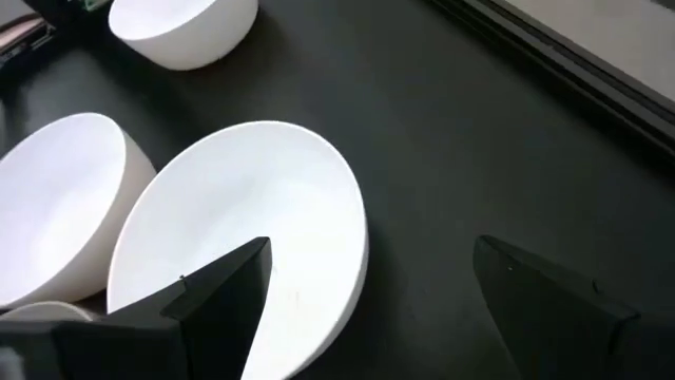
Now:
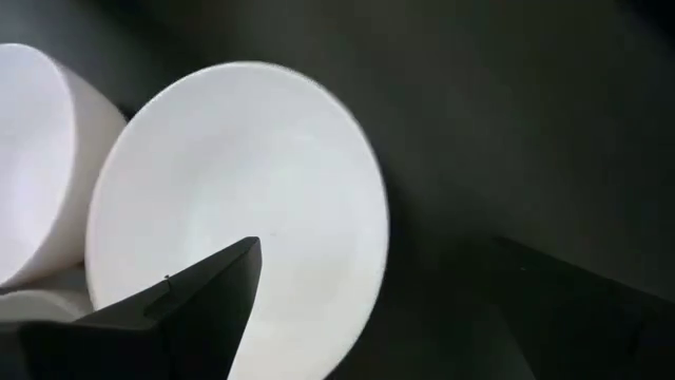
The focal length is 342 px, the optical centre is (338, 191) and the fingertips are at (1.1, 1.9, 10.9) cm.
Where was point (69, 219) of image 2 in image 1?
[99, 247]
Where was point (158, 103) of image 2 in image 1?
[190, 153]
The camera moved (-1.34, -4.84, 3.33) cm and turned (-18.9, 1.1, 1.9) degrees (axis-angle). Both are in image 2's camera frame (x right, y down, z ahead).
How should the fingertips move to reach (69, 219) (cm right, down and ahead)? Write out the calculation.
Match in image 1: (99, 247)
Lens distortion: small
Corrected for the turn = (99, 247) rotated by (18.9, -1.1, -1.9) degrees = (90, 141)
Shift in y = 141 − 219 = -78 px
Pixels from centre = 141 − 191 = -50 px
Depth = (focal length × move down − pixels from centre × move ahead) ÷ shift = (342 × (-4.84) − (-50) × 3.33) ÷ (-78) = (-1655.28 − (-166.5)) ÷ (-78) = -1488.78 ÷ (-78) = 19.1 cm
Right of the camera ≈ -15.3 cm
Down from the camera ≈ 1.6 cm
From the fingertips = (right, down, depth) − fingertips = (-15.3, 1.6, 19.1) − (1.1, 1.9, 10.9) = (-16.4, -0.3, 8.2) cm
Is that point where the fingertips would close? no
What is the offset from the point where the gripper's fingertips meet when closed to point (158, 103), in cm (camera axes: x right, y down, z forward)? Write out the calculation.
Match in image 1: (190, 153)
Lens distortion: small
Corrected for the turn = (190, 153) rotated by (18.9, -1.1, -1.9) degrees = (164, 35)
Shift in y = 35 − 103 = -68 px
Pixels from centre = 35 − 191 = -156 px
Depth = (focal length × move down − pixels from centre × move ahead) ÷ shift = (342 × (-4.84) − (-156) × 3.33) ÷ (-68) = (-1655.28 − (-519.48)) ÷ (-68) = -1135.8 ÷ (-68) = 16.7 cm
Right of the camera = (x − centre x) × depth ÷ focal length = (158 − 338) × 16.7 ÷ 342 = -8.8 cm
Down from the camera = (y − centre y) × depth ÷ focal length = (103 − 191) × 16.7 ÷ 342 = -4.3 cm
From the fingertips = (right, down, depth) − fingertips = (-8.8, -4.3, 16.7) − (1.1, 1.9, 10.9) = (-9.9, -6.2, 5.8) cm
Is that point where the fingertips would close? no
